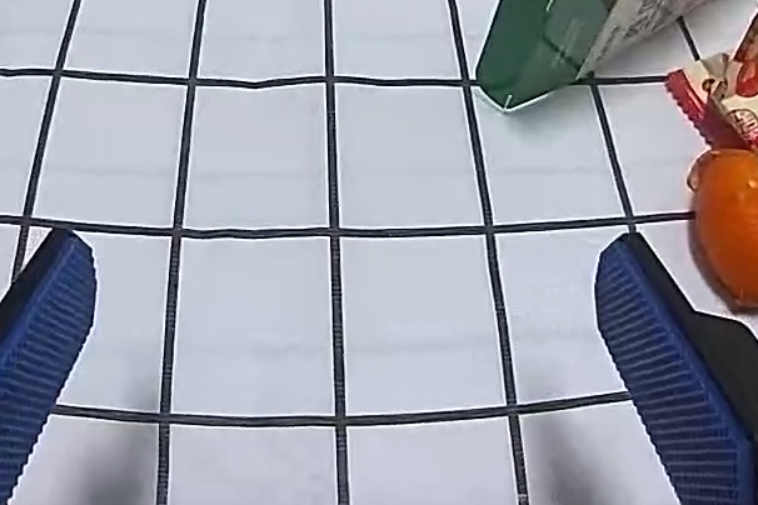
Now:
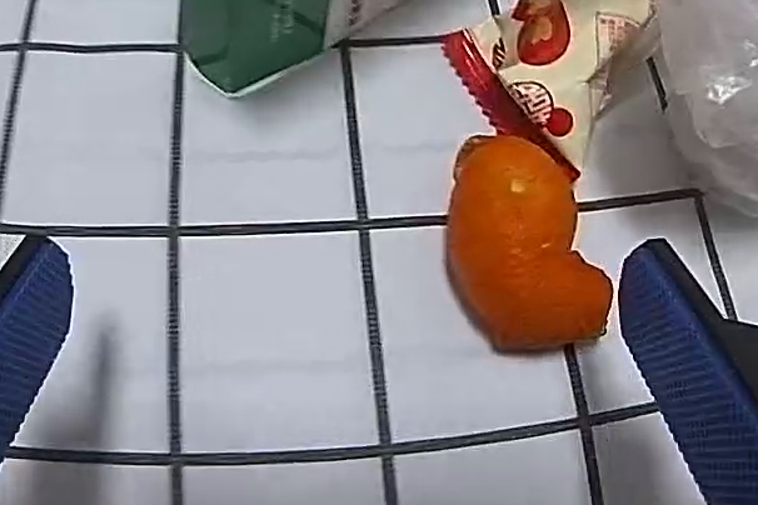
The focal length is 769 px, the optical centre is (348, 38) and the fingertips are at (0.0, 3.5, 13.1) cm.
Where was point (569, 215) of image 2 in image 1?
out of view
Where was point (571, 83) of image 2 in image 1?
out of view
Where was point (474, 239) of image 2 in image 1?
[724, 228]
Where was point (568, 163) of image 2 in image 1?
out of view
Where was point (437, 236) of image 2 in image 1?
[684, 227]
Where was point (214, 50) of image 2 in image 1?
[504, 81]
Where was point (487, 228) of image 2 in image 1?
[735, 219]
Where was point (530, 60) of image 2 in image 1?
[742, 93]
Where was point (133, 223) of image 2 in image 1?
[454, 224]
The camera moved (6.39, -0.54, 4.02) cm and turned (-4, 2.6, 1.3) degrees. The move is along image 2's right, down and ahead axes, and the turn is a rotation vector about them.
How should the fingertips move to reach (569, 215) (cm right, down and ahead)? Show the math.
In image 1: out of view, so can't triangulate
Depth ~ 13.9 cm
Right of the camera ~ 4.2 cm
Down from the camera ~ 3.4 cm
From the fingertips = (right, down, depth) - fingertips = (4.2, 3.4, 13.9) - (0.0, 3.5, 13.1) = (4.2, -0.1, 0.8) cm
Is that point where the fingertips would close? maybe
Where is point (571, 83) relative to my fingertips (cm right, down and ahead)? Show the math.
In image 1: out of view, so can't triangulate
Depth ~ 16.2 cm
Right of the camera = (x - centre x) * depth / focal length = (571 - 348) * 16.2 / 769 = 4.7 cm
Down from the camera = (y - centre y) * depth / focal length = (83 - 38) * 16.2 / 769 = 0.9 cm
From the fingertips = (right, down, depth) - fingertips = (4.7, 0.9, 16.2) - (0.0, 3.5, 13.1) = (4.7, -2.6, 3.1) cm
Is that point where the fingertips would close? no
